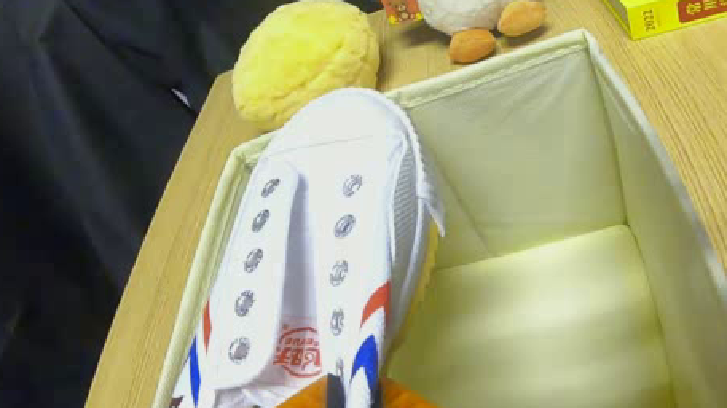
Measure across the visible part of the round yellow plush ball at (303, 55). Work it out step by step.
Actual size: about 15.6 cm
Edges: (232, 85), (371, 28)
Apparent size = sqrt((371 - 232)^2 + (85 - 28)^2) = 150 px
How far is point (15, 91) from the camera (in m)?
0.792
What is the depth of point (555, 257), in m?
0.322
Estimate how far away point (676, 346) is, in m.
0.203
